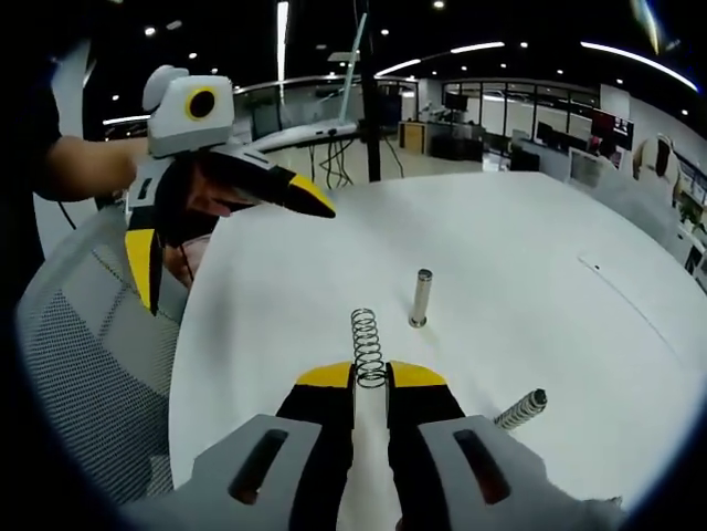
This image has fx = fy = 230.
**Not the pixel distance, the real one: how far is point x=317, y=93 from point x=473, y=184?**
552.1 cm

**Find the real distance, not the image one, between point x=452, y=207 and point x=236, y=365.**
43.8 cm

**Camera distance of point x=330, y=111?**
457.1 cm

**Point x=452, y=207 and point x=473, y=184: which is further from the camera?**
Point x=473, y=184

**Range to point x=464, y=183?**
57.1 cm

